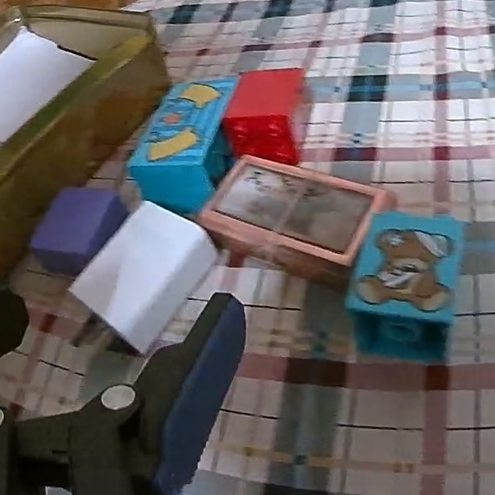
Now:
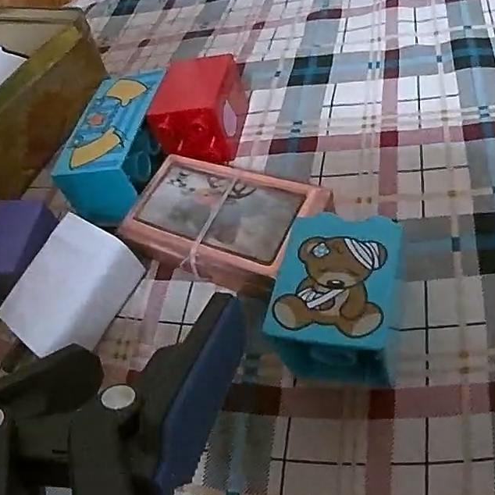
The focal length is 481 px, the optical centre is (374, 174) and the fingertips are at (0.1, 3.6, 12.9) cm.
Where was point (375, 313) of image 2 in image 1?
[443, 292]
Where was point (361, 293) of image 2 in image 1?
[432, 276]
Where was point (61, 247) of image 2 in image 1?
[141, 232]
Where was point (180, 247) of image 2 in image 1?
[257, 237]
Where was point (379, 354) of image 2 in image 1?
[446, 328]
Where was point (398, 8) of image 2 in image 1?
[446, 36]
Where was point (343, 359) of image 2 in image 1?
[410, 335]
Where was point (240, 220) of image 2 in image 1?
[314, 215]
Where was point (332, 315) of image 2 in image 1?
[408, 293]
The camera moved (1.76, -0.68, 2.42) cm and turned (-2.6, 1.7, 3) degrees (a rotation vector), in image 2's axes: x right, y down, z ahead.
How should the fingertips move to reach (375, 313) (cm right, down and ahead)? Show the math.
Match in image 1: (443, 292)
Lens distortion: small
Corrected for the turn = (443, 292) rotated by (2.6, -1.7, -3) degrees = (433, 265)
Shift in x = 433 - 375 = 58 px
Pixels from centre = 433 - 374 = 59 px
Depth = (focal length * move right - pixels from centre * move ahead) / shift = (481 * 1.76 - 59 * 2.42) / 58 = (846.56 - 142.78) / 58 = 703.78 / 58 = 12.1 cm
Right of the camera = (x - centre x) * depth / focal length = (375 - 374) * 12.1 / 481 = 0.0 cm
Down from the camera = (y - centre y) * depth / focal length = (313 - 174) * 12.1 / 481 = 3.5 cm
From the fingertips = (right, down, depth) - fingertips = (0.0, 3.5, 12.1) - (0.1, 3.6, 12.9) = (-0.1, -0.1, -0.8) cm
If I closed now, would that point be between the fingertips? yes
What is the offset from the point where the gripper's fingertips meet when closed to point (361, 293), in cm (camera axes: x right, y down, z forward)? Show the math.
Match in image 1: (432, 276)
Lens distortion: small
Corrected for the turn = (432, 276) rotated by (2.6, -1.7, -3) degrees = (422, 250)
Shift in x = 422 - 361 = 61 px
Pixels from centre = 422 - 374 = 48 px
Depth = (focal length * move right - pixels from centre * move ahead) / shift = (481 * 1.76 - 48 * 2.42) / 61 = (846.56 - 116.16) / 61 = 730.4 / 61 = 12.0 cm
Right of the camera = (x - centre x) * depth / focal length = (361 - 374) * 12.0 / 481 = -0.3 cm
Down from the camera = (y - centre y) * depth / focal length = (293 - 174) * 12.0 / 481 = 3.0 cm
From the fingertips = (right, down, depth) - fingertips = (-0.3, 3.0, 12.0) - (0.1, 3.6, 12.9) = (-0.4, -0.6, -0.9) cm
If I closed now, would that point be between the fingertips? yes
